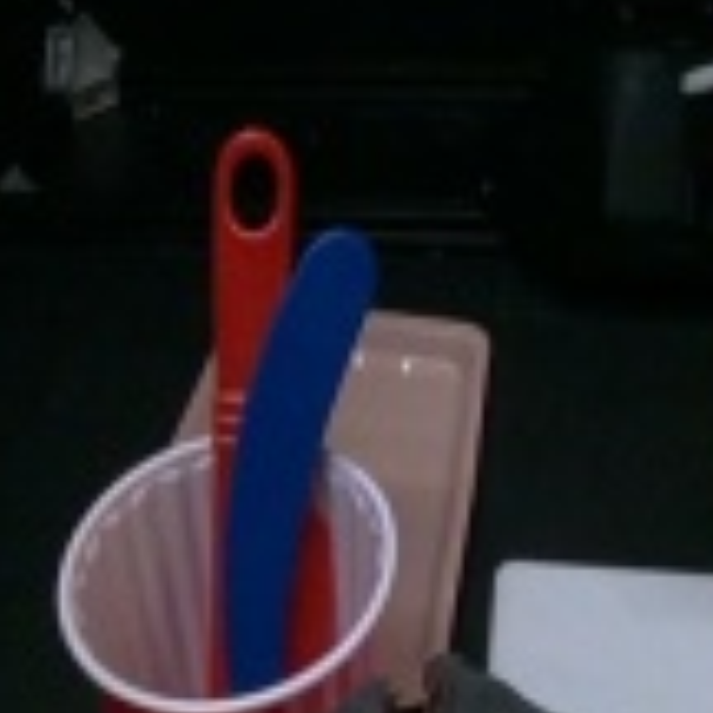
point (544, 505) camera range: 45.2 centimeters
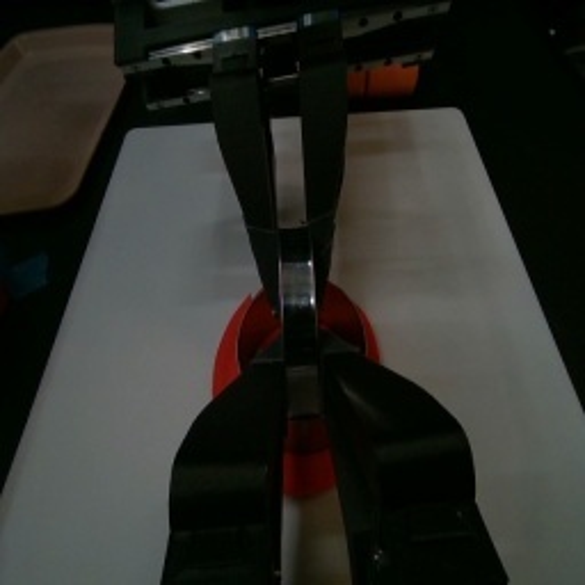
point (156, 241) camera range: 20.6 centimeters
